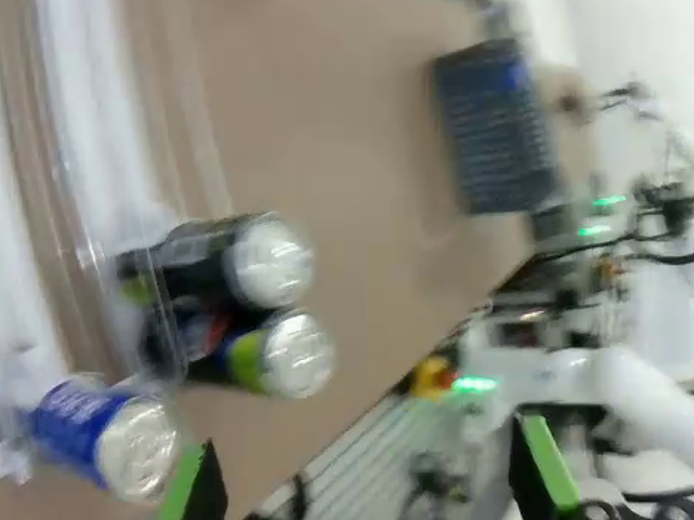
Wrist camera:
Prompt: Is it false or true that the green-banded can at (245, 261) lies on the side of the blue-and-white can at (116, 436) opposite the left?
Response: true

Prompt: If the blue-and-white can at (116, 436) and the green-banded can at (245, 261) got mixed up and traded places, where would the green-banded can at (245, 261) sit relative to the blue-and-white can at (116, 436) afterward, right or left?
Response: left

